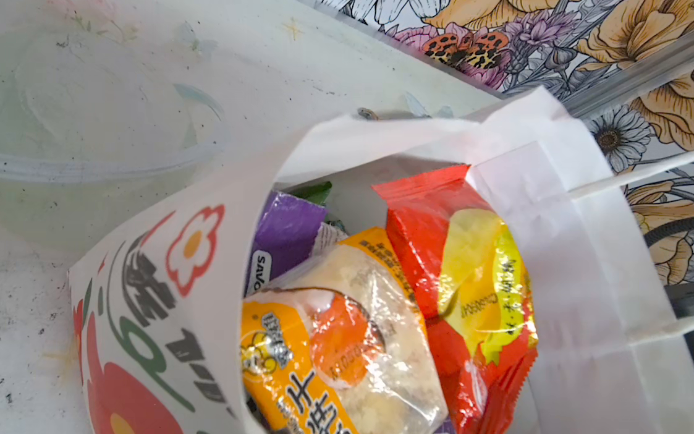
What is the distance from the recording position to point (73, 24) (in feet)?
1.109

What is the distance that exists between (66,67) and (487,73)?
70.7cm

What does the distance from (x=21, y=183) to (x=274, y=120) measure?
25.3 centimetres

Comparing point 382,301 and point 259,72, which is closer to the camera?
point 382,301

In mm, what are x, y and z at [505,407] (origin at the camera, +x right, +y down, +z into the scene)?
(60, 70, 177)

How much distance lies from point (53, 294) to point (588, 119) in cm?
97.8

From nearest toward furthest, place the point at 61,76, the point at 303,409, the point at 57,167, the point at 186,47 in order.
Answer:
the point at 303,409
the point at 57,167
the point at 61,76
the point at 186,47

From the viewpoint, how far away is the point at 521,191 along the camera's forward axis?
0.708 ft

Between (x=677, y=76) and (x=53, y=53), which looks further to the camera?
(x=677, y=76)

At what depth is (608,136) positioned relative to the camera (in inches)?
35.64

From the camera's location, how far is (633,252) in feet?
0.703

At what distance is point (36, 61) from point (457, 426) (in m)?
0.382

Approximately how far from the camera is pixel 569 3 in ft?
2.303

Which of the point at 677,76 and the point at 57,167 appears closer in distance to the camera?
the point at 57,167

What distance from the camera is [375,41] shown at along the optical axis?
0.635m

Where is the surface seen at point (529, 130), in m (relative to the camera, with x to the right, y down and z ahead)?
(0.077, -0.036, 0.202)

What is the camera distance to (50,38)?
1.049ft

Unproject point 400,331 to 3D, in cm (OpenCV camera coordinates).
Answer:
(1.6, 3.5, 14.2)

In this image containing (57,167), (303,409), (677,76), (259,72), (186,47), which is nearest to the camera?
(303,409)

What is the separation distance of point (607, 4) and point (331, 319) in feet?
2.548

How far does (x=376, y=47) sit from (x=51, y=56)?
43.6 centimetres

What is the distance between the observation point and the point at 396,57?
2.150 feet

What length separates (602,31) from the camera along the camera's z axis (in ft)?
2.527
